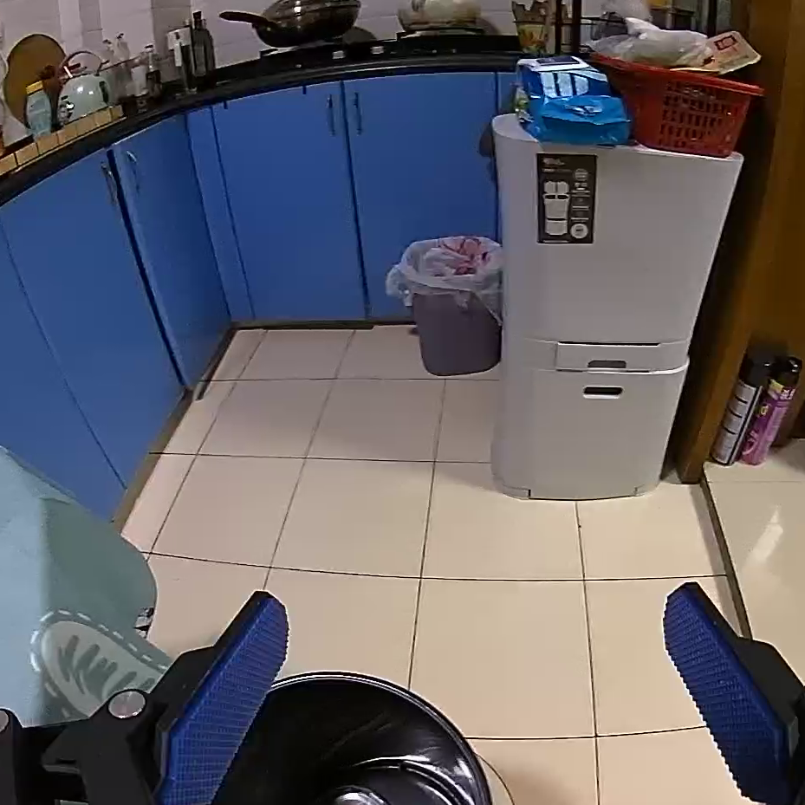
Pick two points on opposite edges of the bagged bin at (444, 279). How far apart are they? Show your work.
True size: about 35.6 cm
Edge pixels: (444, 238), (444, 374)
Size in pixels = 374 - 238 = 136 px
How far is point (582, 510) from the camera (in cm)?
105.8
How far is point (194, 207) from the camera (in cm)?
121.2
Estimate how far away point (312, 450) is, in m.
1.189
